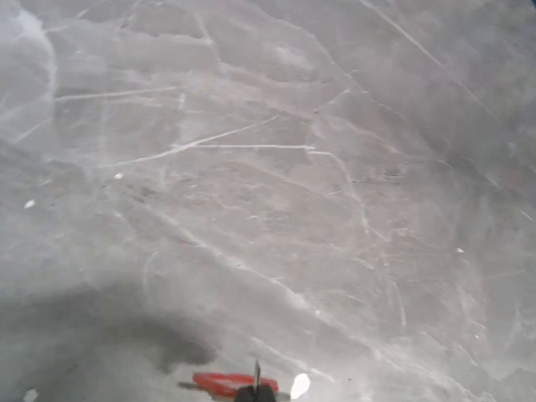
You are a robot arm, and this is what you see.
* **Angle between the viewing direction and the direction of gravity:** 35°
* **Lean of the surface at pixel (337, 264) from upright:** 90°
